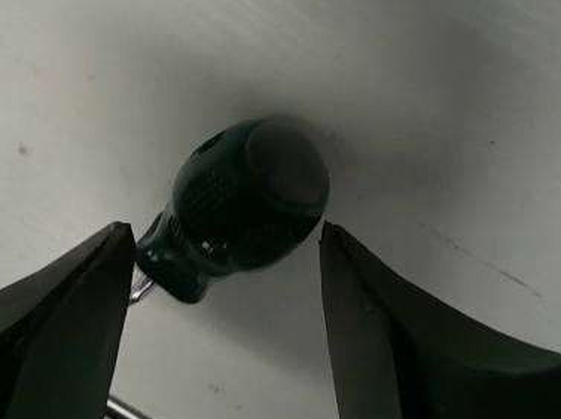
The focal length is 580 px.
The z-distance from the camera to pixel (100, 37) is 14.9 centimeters.
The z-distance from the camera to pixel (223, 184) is 13.3 centimeters.
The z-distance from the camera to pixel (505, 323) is 16.9 centimeters.
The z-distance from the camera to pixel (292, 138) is 14.1 centimeters.
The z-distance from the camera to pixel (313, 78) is 14.0 centimeters.
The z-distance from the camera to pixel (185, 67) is 14.7 centimeters.
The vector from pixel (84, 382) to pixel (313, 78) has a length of 8.4 centimeters.
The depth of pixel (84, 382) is 10.6 centimeters.
